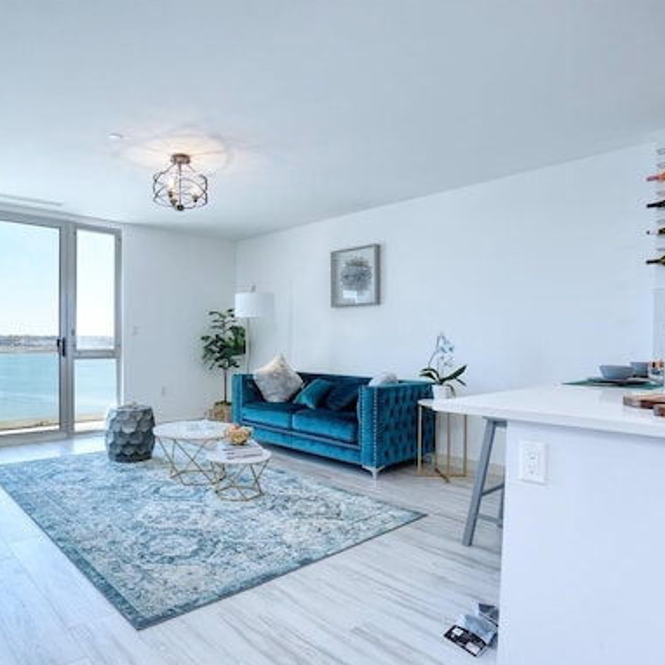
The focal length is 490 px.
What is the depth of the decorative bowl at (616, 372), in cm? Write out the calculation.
Endpoints: (600, 373), (634, 373)
True size: about 18.0 cm
Size in the image = 634 - 600 = 34 px
Depth = focal length * true size / size in the image = 490 * 18.0 / 34 = 259.4 cm
